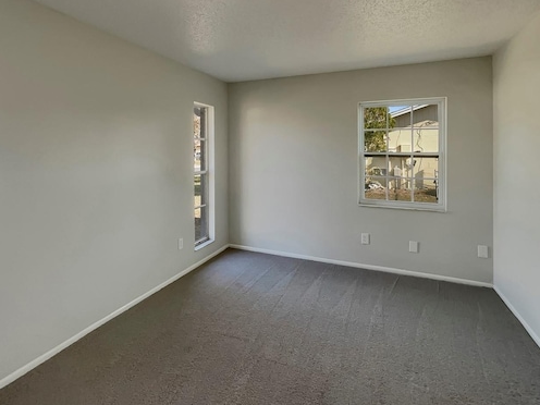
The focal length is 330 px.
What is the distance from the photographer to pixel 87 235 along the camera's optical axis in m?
2.55

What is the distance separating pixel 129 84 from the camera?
2.85 metres

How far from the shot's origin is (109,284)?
2.79 m

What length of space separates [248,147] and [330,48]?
1.85 metres

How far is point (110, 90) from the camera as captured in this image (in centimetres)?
266

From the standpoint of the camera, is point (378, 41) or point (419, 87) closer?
point (378, 41)

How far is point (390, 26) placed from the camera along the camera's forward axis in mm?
2581

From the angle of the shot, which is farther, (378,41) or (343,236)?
(343,236)

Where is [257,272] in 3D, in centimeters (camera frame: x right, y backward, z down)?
(-16, -394, 83)

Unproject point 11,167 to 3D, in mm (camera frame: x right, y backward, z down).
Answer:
(-1621, -1956, -222)

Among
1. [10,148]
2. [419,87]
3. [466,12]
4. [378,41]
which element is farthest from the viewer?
[419,87]

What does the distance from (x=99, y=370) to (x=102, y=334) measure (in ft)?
1.54

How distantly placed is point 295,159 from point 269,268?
1437mm

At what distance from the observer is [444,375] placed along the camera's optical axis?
7.32 feet

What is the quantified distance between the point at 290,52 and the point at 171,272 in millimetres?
2636

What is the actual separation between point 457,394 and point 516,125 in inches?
85.3

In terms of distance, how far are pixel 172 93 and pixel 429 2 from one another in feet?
8.08

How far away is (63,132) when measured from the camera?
2.29m

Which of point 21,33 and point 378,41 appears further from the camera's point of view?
point 378,41

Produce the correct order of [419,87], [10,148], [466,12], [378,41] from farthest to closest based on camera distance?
[419,87] → [378,41] → [466,12] → [10,148]

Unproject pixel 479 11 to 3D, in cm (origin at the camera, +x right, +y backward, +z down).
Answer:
(148, -234, -135)

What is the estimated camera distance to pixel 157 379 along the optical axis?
2.10m

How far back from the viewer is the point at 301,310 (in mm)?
3051
